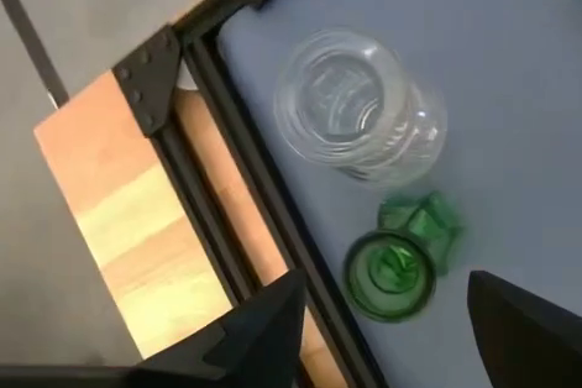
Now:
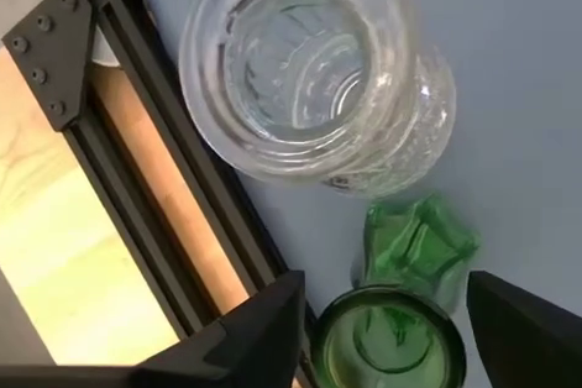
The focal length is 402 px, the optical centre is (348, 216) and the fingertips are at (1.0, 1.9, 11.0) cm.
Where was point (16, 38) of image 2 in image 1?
[122, 68]
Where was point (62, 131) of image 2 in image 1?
[149, 137]
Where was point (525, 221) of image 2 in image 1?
[502, 213]
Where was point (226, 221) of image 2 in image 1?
[272, 208]
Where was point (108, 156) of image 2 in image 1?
[183, 157]
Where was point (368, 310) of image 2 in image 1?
[377, 251]
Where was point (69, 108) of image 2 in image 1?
[157, 119]
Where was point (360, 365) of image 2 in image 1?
[370, 286]
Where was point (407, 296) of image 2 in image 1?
[407, 239]
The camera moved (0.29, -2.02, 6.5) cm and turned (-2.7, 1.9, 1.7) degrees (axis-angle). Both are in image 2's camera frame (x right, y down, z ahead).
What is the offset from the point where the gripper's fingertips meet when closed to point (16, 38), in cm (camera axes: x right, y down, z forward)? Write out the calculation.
Same point in image 1: (122, 68)
Lens distortion: small
With the camera's turn undone = (122, 68) rotated by (2.7, -1.9, -1.7) degrees = (95, 50)
Parallax in x = 95 - 16 = 79 px
Pixels from centre = 95 - 348 = -253 px
Depth = (focal length * move right - pixels from centre * move ahead) / parallax = (402 * 0.29 - (-253) * 6.5) / 79 = (116.58 - (-1644.5)) / 79 = 1761.08 / 79 = 22.3 cm
Right of the camera: about -18.7 cm
Down from the camera: about -10.0 cm
From the fingertips = (right, down, depth) - fingertips = (-18.7, -10.0, 22.3) - (1.0, 1.9, 11.0) = (-19.7, -11.9, 11.3) cm
Between the fingers? no
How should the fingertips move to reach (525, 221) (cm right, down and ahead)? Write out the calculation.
Same point in image 1: (502, 213)
Lens distortion: small
With the camera's turn undone = (502, 213) rotated by (2.7, -1.9, -1.7) degrees = (487, 190)
Parallax in x = 487 - 525 = -38 px
Pixels from centre = 487 - 348 = 139 px
Depth = (focal length * move right - pixels from centre * move ahead) / parallax = (402 * 0.29 - 139 * 6.5) / (-38) = (116.58 - 903.5) / (-38) = -786.92 / (-38) = 20.7 cm
Right of the camera = (x - centre x) * depth / focal length = (525 - 348) * 20.7 / 402 = 9.1 cm
Down from the camera = (y - centre y) * depth / focal length = (221 - 216) * 20.7 / 402 = 0.3 cm
From the fingertips = (right, down, depth) - fingertips = (9.1, 0.3, 20.7) - (1.0, 1.9, 11.0) = (8.1, -1.6, 9.7) cm
Between the fingers? no
